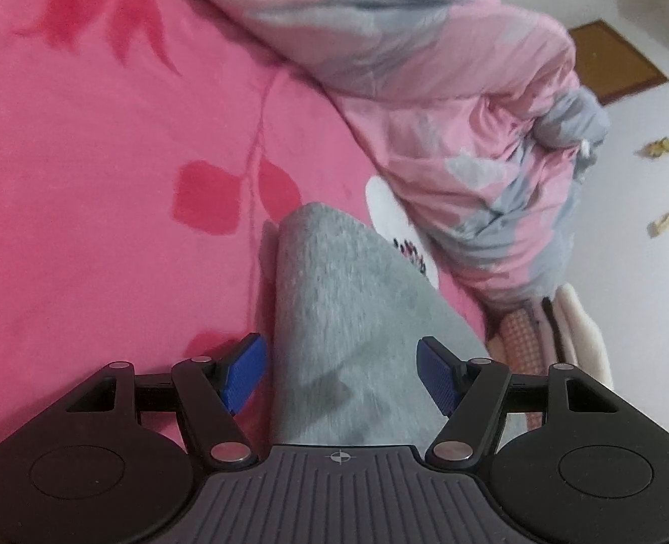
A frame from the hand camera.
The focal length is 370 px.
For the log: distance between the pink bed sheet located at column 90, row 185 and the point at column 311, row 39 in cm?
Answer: 21.7 centimetres
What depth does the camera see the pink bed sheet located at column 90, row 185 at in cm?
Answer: 11.7 centimetres
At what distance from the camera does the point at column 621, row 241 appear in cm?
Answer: 138.8 centimetres
